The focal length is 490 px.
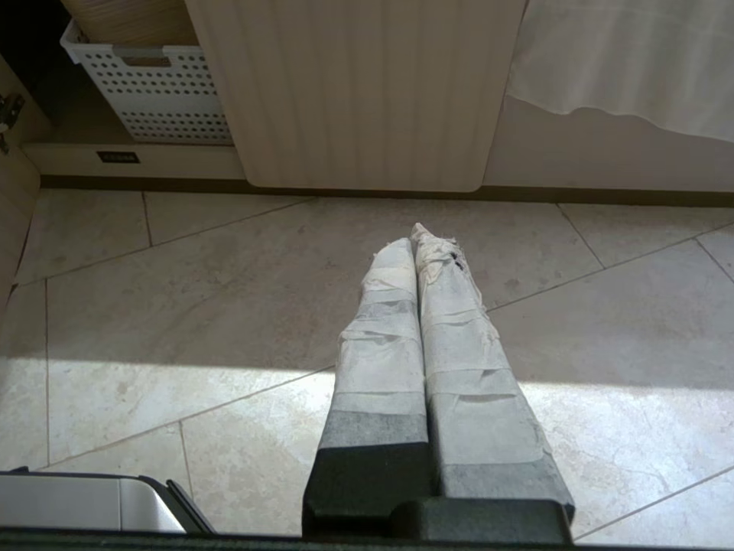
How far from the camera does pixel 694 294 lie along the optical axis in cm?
80.3

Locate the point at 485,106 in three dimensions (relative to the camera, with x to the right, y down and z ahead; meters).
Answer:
(0.171, -0.243, 0.709)

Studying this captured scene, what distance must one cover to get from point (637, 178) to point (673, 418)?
0.40 m

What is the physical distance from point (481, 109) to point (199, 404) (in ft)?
1.98

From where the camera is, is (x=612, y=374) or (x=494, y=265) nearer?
(x=612, y=374)

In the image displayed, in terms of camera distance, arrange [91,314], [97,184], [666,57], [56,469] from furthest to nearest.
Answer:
[97,184] > [91,314] > [56,469] > [666,57]

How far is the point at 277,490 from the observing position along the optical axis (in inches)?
26.43

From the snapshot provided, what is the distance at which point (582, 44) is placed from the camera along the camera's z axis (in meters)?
0.62

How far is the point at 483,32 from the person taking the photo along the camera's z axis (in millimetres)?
611

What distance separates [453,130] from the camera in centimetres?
75.4

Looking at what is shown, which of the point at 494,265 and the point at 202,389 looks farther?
the point at 494,265

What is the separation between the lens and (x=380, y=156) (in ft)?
2.68

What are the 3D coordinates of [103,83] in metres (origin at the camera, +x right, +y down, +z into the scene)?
(-0.440, -0.320, 0.826)

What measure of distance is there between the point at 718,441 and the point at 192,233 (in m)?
0.91

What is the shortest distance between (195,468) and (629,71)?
809 millimetres

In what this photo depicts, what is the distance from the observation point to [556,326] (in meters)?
0.78

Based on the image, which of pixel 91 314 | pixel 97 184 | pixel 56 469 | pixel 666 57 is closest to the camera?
pixel 666 57

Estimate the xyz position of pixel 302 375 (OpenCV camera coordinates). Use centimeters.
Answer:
(-9.9, 15.3, 75.9)

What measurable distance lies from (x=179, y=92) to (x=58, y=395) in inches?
20.44

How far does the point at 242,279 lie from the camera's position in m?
0.86

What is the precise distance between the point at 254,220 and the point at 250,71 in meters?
0.30

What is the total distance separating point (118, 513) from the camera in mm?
432

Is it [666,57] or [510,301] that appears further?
[510,301]
